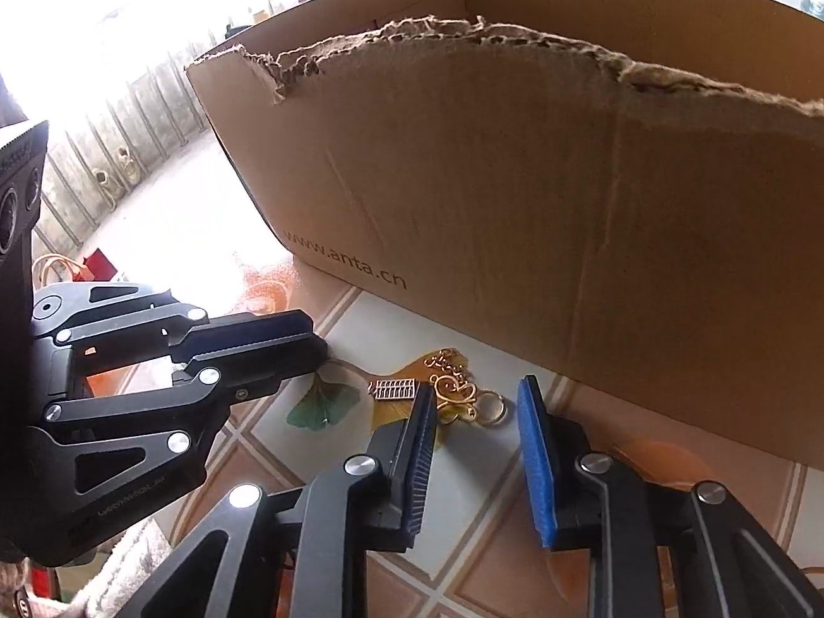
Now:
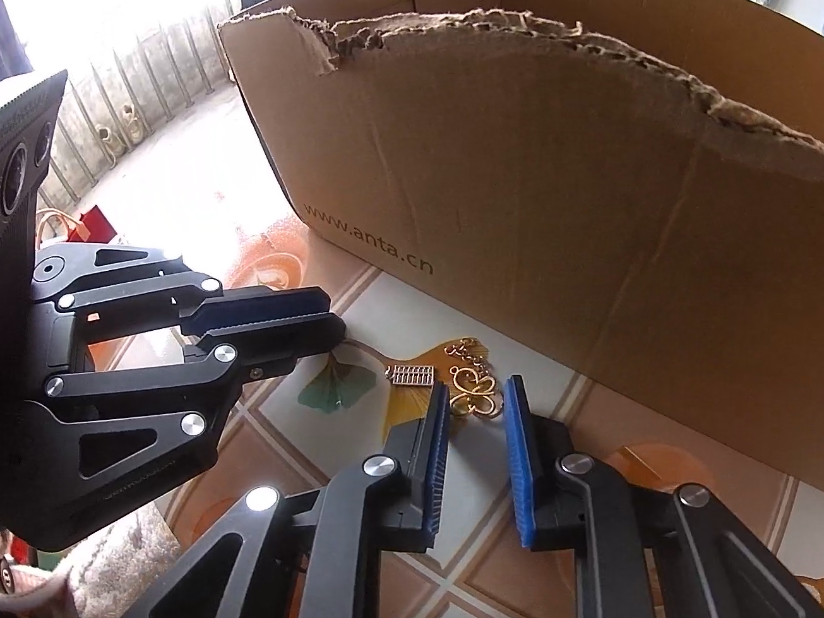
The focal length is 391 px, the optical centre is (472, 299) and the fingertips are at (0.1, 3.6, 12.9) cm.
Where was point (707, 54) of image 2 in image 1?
[671, 38]
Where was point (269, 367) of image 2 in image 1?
[254, 387]
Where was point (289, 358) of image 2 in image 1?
[272, 378]
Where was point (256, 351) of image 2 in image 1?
[240, 373]
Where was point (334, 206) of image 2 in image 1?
[310, 230]
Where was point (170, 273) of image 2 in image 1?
[160, 305]
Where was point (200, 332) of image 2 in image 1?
[187, 358]
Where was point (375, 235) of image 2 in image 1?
[349, 254]
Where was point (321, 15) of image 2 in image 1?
[268, 48]
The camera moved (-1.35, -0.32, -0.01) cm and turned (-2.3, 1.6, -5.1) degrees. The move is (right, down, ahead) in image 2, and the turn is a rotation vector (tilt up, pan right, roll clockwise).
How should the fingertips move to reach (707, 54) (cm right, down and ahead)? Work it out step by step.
In image 1: (671, 38)
Lens distortion: too large to triangulate
Depth by eye ~ 19.1 cm
Right of the camera ~ 16.1 cm
Down from the camera ~ -16.7 cm
Offset = (right, down, depth) - fingertips = (16.1, -16.7, 19.1) - (0.1, 3.6, 12.9) = (16.0, -20.3, 6.2) cm
Between the fingers? no
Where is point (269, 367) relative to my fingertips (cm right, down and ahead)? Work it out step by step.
In image 1: (254, 387)
Lens distortion: too large to triangulate
Depth by eye ~ 11.2 cm
Right of the camera ~ -6.5 cm
Down from the camera ~ 2.2 cm
Offset = (right, down, depth) - fingertips = (-6.5, 2.2, 11.2) - (0.1, 3.6, 12.9) = (-6.6, -1.4, -1.7) cm
Between the fingers? no
